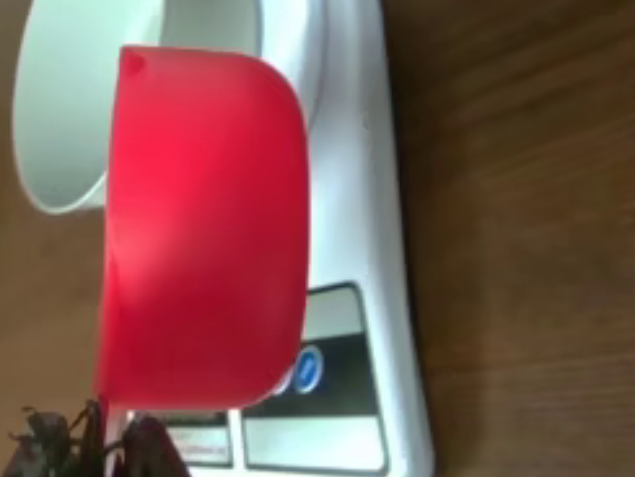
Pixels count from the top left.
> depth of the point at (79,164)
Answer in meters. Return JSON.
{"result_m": 0.318}
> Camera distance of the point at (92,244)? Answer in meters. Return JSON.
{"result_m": 0.447}
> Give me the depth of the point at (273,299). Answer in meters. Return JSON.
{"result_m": 0.098}
